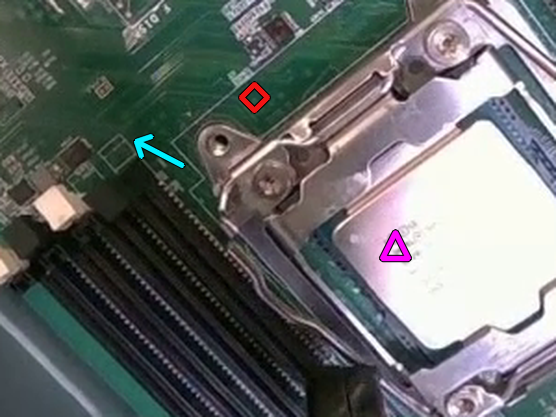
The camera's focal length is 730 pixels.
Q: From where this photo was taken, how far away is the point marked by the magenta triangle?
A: Looks like 15.7 centimetres.
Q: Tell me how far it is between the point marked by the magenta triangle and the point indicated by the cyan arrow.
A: About 6.1 centimetres, straight-line.
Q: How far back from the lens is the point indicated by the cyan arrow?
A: Depth: 16.1 centimetres.
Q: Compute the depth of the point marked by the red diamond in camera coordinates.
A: I'd estimate 15.6 centimetres.
